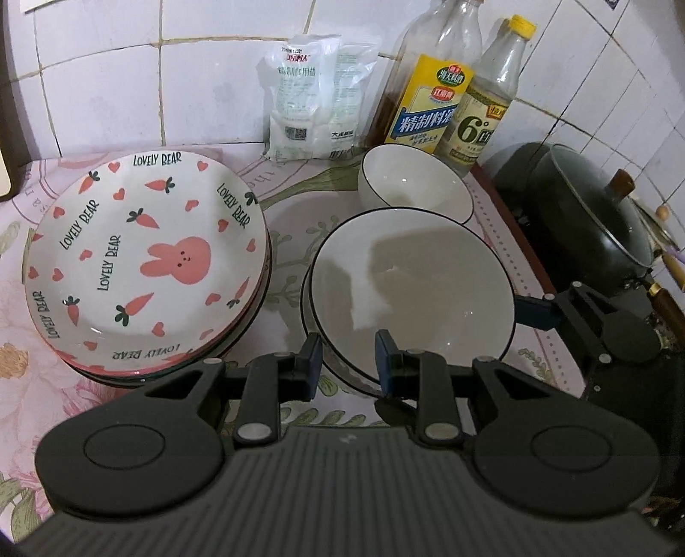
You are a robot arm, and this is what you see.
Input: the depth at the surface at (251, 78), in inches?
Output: approx. 11.5 inches
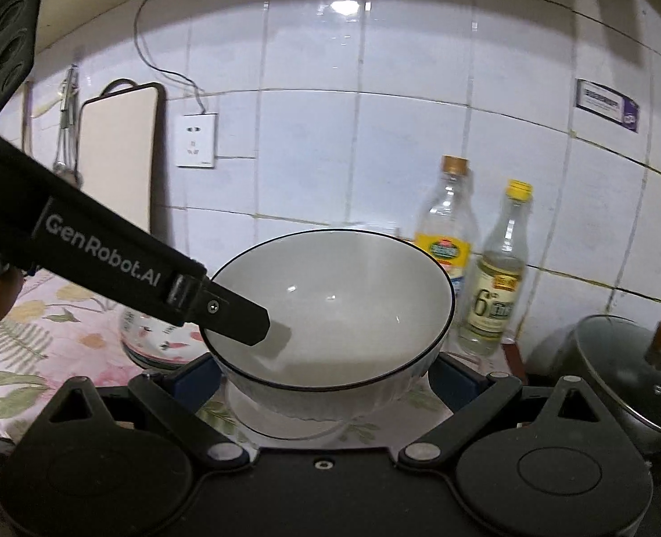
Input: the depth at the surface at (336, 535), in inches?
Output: approx. 1.5 inches
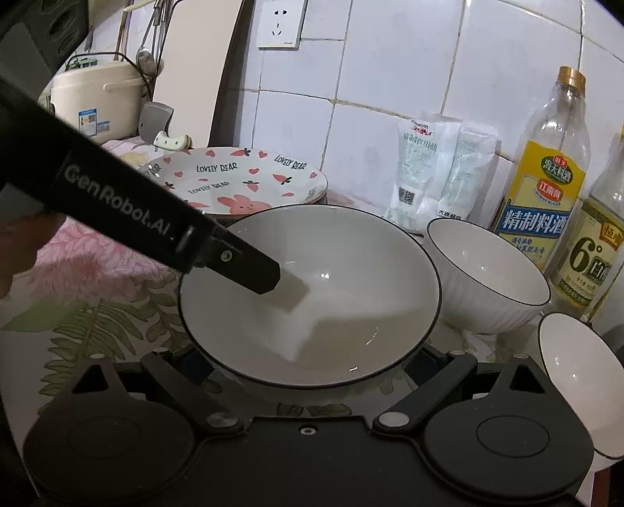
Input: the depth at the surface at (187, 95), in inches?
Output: approx. 18.2 inches
